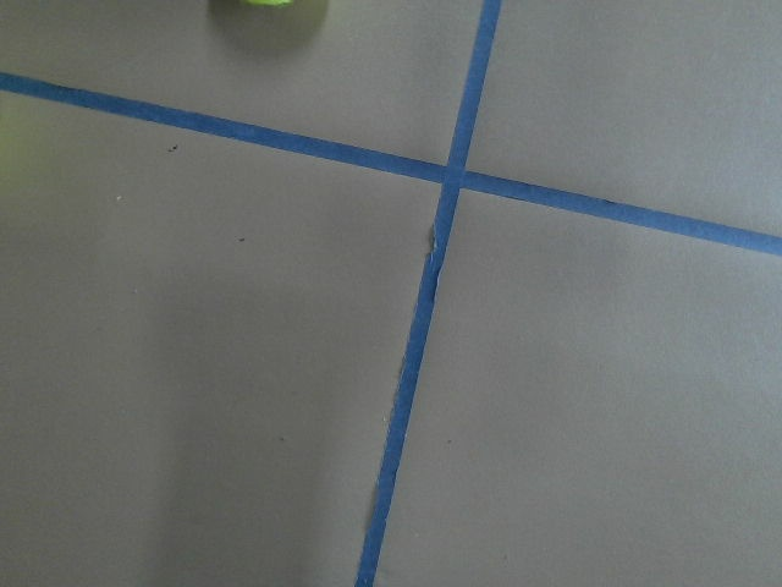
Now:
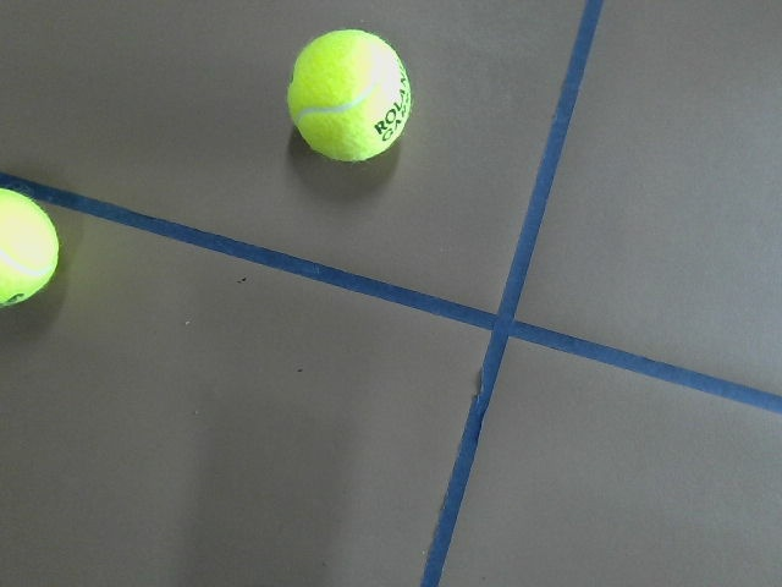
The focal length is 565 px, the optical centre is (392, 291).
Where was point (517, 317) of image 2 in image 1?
[468, 167]
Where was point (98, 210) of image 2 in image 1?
[14, 86]
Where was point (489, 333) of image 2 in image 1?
[439, 186]
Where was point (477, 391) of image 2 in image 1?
[430, 248]
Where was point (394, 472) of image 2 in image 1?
[348, 339]
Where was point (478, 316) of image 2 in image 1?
[426, 169]
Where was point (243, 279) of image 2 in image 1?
[174, 147]
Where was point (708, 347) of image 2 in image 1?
[672, 185]
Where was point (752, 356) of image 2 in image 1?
[719, 191]
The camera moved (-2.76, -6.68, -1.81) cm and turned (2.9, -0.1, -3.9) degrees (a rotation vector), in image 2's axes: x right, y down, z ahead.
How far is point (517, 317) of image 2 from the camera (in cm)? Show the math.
In image 1: (468, 167)
Lens distortion: small
Corrected for the turn = (468, 167) rotated by (-2.9, 0.1, 3.9) degrees = (475, 202)
Disparity in y = 202 - 317 = -115 px
Pixels from centre = 202 - 291 = -89 px
Depth = (focal length * move down - pixels from centre * move ahead) / disparity = (565 * (-6.68) - (-89) * (-1.81)) / (-115) = (-3774.2 - 161.09) / (-115) = -3935.29 / (-115) = 34.2 cm
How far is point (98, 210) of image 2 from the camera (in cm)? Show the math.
In image 1: (14, 86)
Lens distortion: small
Corrected for the turn = (14, 86) rotated by (-2.9, 0.1, 3.9) degrees = (36, 93)
Disparity in y = 93 - 210 = -117 px
Pixels from centre = 93 - 291 = -198 px
Depth = (focal length * move down - pixels from centre * move ahead) / disparity = (565 * (-6.68) - (-198) * (-1.81)) / (-117) = (-3774.2 - 358.38) / (-117) = -4132.58 / (-117) = 35.3 cm
